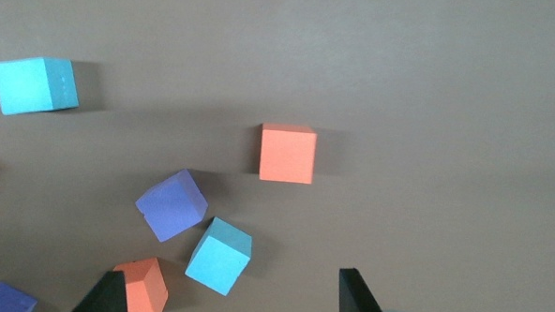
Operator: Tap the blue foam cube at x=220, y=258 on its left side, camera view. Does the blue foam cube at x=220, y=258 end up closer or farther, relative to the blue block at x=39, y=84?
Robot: farther
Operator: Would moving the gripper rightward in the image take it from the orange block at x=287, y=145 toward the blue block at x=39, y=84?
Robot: no
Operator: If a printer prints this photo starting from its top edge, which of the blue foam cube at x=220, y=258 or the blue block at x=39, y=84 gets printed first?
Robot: the blue block
